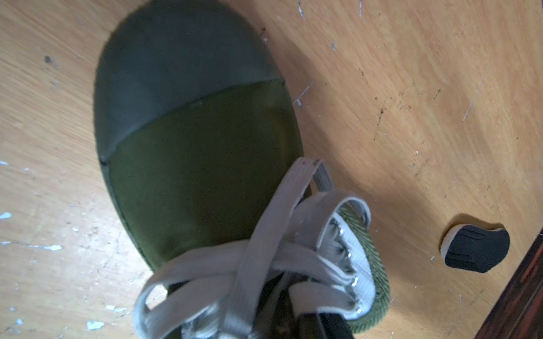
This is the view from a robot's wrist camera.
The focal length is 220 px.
How far back from the lens is the spot at (502, 52)? Don't use digits.
Twenty-three centimetres.

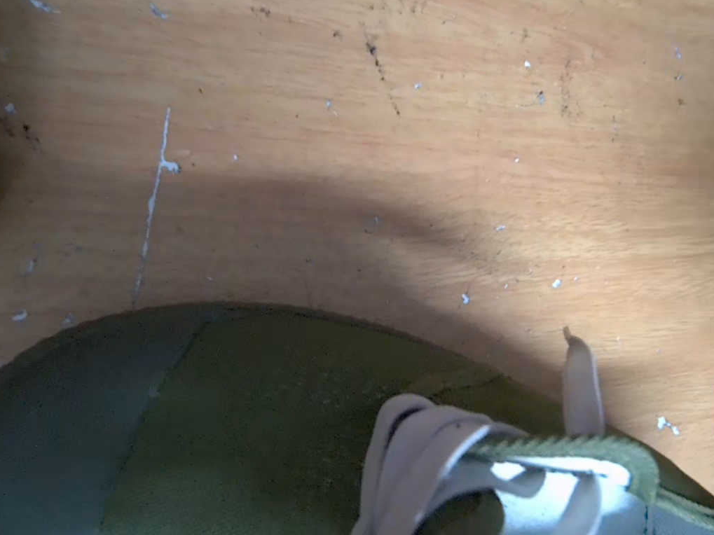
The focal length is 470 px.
How far back from the lens is the spot at (153, 480)? Don't use digits.
Twelve centimetres.

